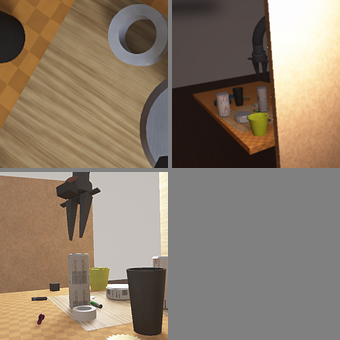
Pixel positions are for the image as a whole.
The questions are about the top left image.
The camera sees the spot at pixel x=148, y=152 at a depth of 5.6 in.
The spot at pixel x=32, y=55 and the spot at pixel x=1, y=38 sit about 1.5 in from each other.
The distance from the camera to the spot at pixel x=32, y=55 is 12.6 in.
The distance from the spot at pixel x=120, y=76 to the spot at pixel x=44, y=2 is 4.0 in.
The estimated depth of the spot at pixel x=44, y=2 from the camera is 12.4 in.
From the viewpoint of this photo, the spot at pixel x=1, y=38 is 11.4 in away.
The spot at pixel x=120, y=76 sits 11.2 in from the camera.
